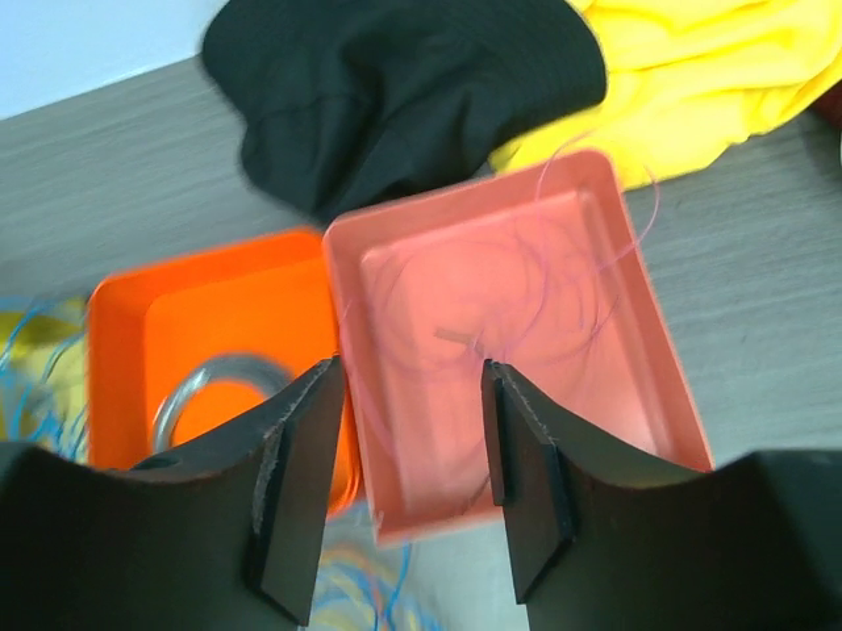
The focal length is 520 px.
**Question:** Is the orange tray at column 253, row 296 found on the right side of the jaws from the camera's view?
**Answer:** no

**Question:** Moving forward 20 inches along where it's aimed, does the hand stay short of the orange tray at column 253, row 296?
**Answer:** no

